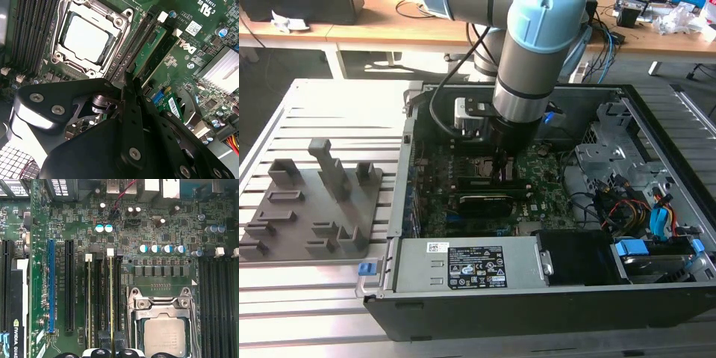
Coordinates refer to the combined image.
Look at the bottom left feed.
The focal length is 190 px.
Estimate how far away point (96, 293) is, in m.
0.194
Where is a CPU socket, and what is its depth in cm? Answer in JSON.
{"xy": [164, 333], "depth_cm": 19.3}
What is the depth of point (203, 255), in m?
0.203
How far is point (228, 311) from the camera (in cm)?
20.5
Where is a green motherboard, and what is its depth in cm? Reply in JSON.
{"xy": [157, 230], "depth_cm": 20.5}
